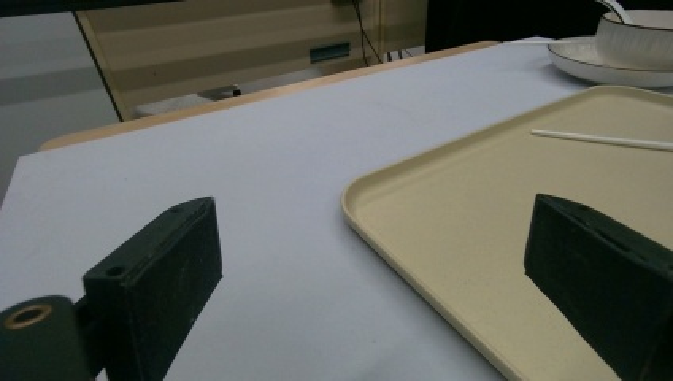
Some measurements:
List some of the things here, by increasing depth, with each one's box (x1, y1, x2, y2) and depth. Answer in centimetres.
beige tray: [341, 86, 673, 381], 22.6 cm
white chopstick: [532, 129, 673, 151], 29.7 cm
white plate: [548, 37, 673, 89], 46.0 cm

